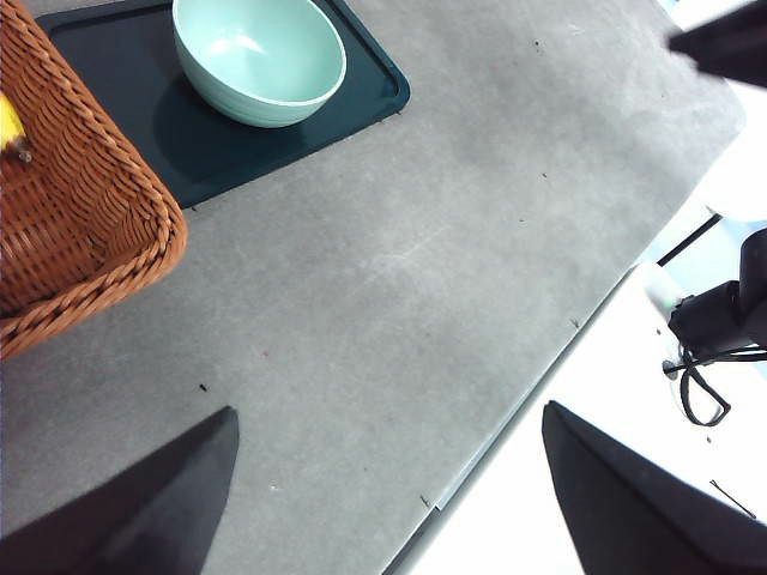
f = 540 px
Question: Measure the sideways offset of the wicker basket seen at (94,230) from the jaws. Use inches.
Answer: 6.9 inches to the left

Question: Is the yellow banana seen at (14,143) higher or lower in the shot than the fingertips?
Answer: higher

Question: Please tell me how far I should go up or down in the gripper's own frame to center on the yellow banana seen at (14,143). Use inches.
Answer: 1.7 inches up

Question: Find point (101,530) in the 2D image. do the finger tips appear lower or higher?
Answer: higher

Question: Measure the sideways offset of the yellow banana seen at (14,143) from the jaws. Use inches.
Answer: 7.9 inches to the left

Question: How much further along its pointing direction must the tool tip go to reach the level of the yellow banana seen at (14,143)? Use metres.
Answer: roughly 0.192 metres

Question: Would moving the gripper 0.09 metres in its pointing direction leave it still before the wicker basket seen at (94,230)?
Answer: yes

